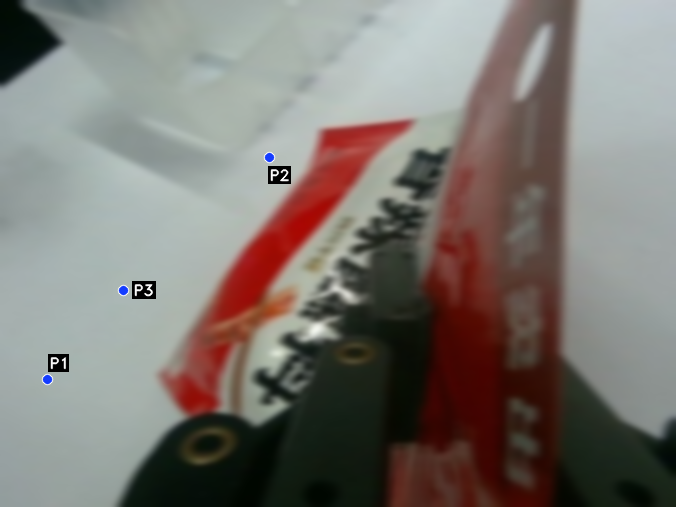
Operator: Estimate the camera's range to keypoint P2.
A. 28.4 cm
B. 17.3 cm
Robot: A
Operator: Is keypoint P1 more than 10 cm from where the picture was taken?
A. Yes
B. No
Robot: A
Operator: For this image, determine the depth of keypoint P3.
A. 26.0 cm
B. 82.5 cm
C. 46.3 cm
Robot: A
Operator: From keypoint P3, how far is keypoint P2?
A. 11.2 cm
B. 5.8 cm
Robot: A
